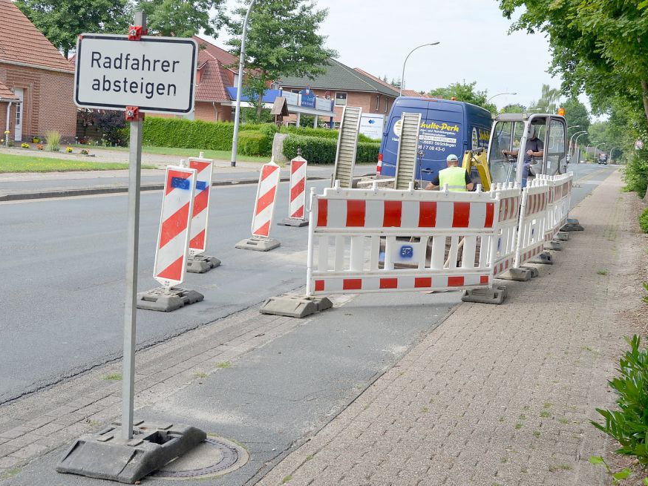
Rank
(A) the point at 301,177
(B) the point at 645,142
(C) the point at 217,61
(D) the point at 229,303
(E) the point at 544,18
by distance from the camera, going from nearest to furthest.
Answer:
1. (D) the point at 229,303
2. (A) the point at 301,177
3. (E) the point at 544,18
4. (B) the point at 645,142
5. (C) the point at 217,61

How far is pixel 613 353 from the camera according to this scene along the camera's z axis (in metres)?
7.19

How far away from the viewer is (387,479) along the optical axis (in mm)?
4218

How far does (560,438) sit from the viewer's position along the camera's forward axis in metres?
4.94

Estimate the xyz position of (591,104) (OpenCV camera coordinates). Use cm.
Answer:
(1254, -646, 3824)

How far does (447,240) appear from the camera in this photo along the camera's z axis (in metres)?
11.9

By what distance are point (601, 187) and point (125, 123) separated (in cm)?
2765

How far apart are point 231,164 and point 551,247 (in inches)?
917

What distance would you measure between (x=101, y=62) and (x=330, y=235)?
454 cm

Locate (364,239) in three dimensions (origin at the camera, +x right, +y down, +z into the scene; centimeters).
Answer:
(42, -4, 866)

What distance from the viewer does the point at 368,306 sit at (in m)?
9.13

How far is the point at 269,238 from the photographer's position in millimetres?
14433

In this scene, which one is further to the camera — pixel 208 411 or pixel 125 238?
pixel 125 238

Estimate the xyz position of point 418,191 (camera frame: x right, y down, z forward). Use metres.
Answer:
(1.03, -0.57, 8.94)

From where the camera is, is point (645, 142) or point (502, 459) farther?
point (645, 142)

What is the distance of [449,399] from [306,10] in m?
54.8

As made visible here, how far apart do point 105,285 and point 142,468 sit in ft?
18.5

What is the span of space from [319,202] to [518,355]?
2547 millimetres

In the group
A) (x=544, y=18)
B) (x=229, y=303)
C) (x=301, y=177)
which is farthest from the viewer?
(x=544, y=18)

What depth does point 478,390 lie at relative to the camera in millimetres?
5891

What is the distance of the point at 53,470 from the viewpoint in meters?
4.30

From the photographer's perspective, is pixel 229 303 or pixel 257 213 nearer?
pixel 229 303

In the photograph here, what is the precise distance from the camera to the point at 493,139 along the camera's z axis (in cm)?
1902
